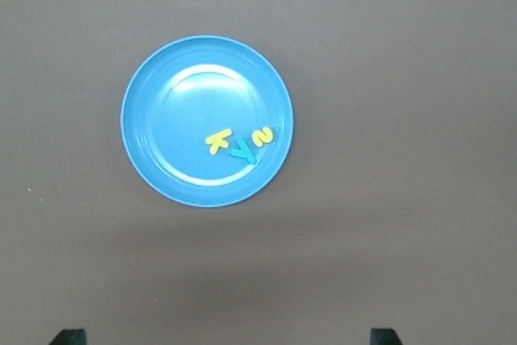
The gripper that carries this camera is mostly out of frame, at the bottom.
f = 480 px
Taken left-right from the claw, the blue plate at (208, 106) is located 52 millimetres left.
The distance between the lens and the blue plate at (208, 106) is 571 millimetres.
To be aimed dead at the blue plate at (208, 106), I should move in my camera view up.
